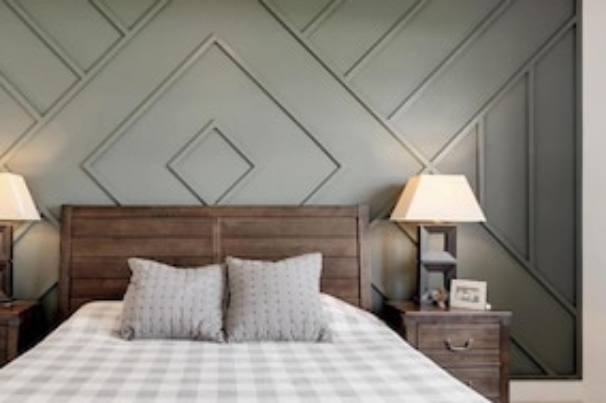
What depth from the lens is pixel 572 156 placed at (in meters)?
3.82

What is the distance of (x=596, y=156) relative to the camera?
370 cm

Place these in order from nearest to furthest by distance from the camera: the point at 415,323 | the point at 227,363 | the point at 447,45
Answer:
the point at 227,363 → the point at 415,323 → the point at 447,45

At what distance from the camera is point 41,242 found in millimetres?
3330

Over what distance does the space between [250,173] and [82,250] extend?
110 centimetres

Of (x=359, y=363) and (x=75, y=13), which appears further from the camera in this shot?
(x=75, y=13)

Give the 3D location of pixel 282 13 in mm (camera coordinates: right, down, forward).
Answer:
(-146, -1142, 3511)

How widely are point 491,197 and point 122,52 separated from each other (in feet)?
8.02

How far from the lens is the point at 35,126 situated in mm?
3304

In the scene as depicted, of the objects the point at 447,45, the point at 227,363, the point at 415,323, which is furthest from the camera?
the point at 447,45

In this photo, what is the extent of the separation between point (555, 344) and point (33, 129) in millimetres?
3464

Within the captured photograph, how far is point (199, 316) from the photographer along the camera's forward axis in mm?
2614

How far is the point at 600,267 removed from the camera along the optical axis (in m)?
3.65

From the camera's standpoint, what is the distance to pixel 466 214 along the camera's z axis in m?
3.27

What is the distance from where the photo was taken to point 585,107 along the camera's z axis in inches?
148

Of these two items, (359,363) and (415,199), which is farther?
(415,199)

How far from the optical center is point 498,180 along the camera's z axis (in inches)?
148

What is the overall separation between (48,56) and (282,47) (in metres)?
1.42

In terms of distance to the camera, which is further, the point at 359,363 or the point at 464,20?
the point at 464,20

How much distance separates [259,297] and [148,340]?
1.79ft

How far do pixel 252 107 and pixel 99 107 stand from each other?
932 millimetres

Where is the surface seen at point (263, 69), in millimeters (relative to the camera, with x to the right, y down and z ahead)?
(-262, -805, 3498)

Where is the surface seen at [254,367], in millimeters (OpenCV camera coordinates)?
(-194, 626, 2154)
